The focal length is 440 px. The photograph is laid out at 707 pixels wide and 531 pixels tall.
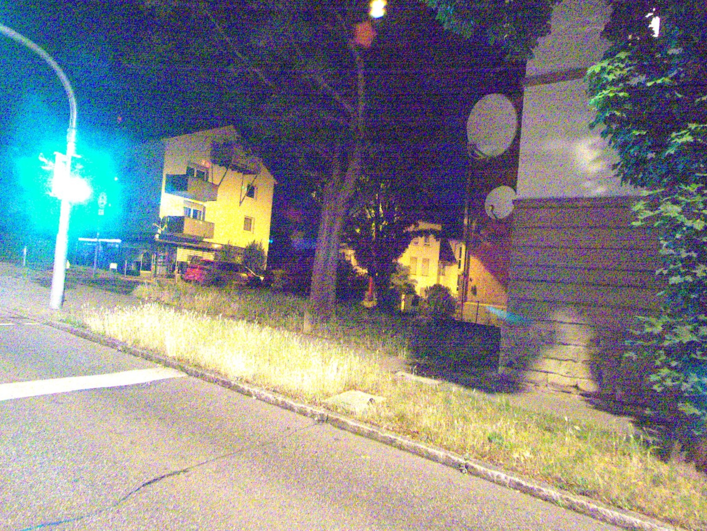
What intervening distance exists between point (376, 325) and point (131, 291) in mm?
8160

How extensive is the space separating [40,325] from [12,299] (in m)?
3.45

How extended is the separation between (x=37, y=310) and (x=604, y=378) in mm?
10648

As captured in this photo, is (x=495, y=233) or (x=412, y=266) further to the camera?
(x=412, y=266)

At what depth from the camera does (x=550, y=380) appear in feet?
22.4

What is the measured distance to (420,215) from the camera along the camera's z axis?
21.9m

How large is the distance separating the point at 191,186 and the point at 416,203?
16.5 metres

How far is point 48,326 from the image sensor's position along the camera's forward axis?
7738mm

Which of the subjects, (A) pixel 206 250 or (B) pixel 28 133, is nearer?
(B) pixel 28 133

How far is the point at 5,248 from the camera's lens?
79.0 ft

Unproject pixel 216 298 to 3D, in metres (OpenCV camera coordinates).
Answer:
(-4.07, 0.95, 12.94)

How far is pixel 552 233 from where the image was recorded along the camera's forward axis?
7.02m

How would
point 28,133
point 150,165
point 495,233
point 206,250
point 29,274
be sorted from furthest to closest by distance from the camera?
point 206,250, point 150,165, point 28,133, point 495,233, point 29,274

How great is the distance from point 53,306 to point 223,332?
14.8 ft

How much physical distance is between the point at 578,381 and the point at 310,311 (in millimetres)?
6921

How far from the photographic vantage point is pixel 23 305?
946cm

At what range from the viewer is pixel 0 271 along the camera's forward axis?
16.1 m

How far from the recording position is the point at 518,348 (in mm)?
7084

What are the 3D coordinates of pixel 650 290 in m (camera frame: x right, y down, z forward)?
(4.30, 0.35, 6.30)

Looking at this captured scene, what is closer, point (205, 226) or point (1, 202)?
point (205, 226)

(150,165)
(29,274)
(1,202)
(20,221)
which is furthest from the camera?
(1,202)

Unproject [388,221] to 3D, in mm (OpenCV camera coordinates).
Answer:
(1879, -2307, 23595)

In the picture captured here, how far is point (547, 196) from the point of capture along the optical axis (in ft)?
23.5
